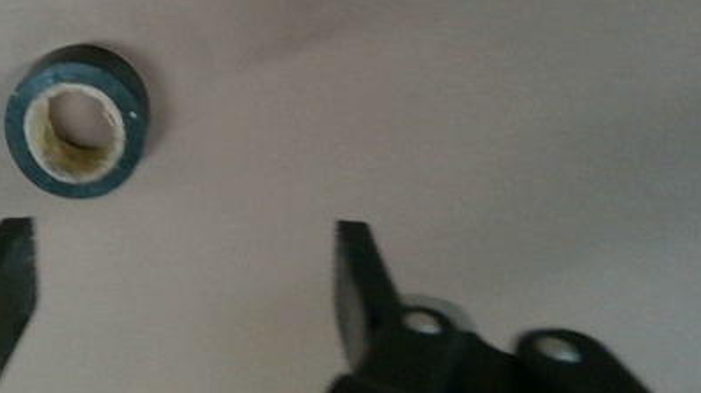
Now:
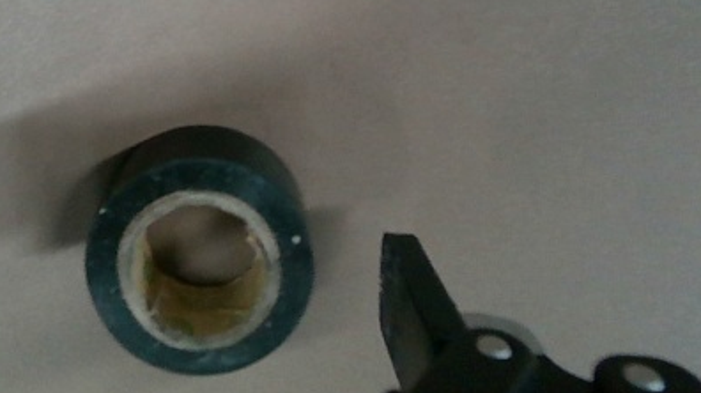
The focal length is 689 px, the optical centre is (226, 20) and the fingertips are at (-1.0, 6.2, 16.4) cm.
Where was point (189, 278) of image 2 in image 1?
[70, 136]
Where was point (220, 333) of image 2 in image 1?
[88, 172]
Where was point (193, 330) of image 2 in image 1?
[72, 170]
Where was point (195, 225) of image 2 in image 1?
[73, 102]
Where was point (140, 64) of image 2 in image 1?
[44, 4]
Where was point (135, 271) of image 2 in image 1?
[35, 132]
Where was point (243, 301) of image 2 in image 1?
[102, 153]
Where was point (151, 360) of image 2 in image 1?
[45, 188]
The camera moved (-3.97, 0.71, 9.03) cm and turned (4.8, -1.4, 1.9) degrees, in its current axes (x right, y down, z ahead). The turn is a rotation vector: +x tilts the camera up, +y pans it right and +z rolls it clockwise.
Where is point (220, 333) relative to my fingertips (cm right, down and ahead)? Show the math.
Same point in image 1: (88, 172)
Lens distortion: small
Corrected for the turn = (88, 172) rotated by (-4.8, 1.4, -1.9) degrees = (109, 237)
Disparity in x = 109 − 220 = -111 px
Pixels from centre = 109 − 226 = -117 px
Depth = (focal length × move right − pixels from centre × move ahead) ÷ disparity = (689 × (-3.97) − (-117) × 9.03) ÷ (-111) = (-2735.33 − (-1056.51)) ÷ (-111) = -1678.82 ÷ (-111) = 15.1 cm
Right of the camera = (x − centre x) × depth ÷ focal length = (220 − 226) × 15.1 ÷ 689 = -0.1 cm
Down from the camera = (y − centre y) × depth ÷ focal length = (333 − 20) × 15.1 ÷ 689 = 6.9 cm
Offset = (right, down, depth) − fingertips = (-0.1, 6.9, 15.1) − (-1.0, 6.2, 16.4) = (0.9, 0.7, -1.3) cm
Between the fingers? yes
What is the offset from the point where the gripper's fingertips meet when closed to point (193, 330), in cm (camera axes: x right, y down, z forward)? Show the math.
Same point in image 1: (72, 170)
Lens distortion: small
Corrected for the turn = (72, 170) rotated by (-4.8, 1.4, -1.9) degrees = (92, 236)
Disparity in x = 92 − 193 = -101 px
Pixels from centre = 92 − 226 = -134 px
Depth = (focal length × move right − pixels from centre × move ahead) ÷ disparity = (689 × (-3.97) − (-134) × 9.03) ÷ (-101) = (-2735.33 − (-1210.02)) ÷ (-101) = -1525.31 ÷ (-101) = 15.1 cm
Right of the camera = (x − centre x) × depth ÷ focal length = (193 − 226) × 15.1 ÷ 689 = -0.7 cm
Down from the camera = (y − centre y) × depth ÷ focal length = (330 − 20) × 15.1 ÷ 689 = 6.8 cm
Offset = (right, down, depth) − fingertips = (-0.7, 6.8, 15.1) − (-1.0, 6.2, 16.4) = (0.3, 0.6, -1.3) cm
Between the fingers? yes
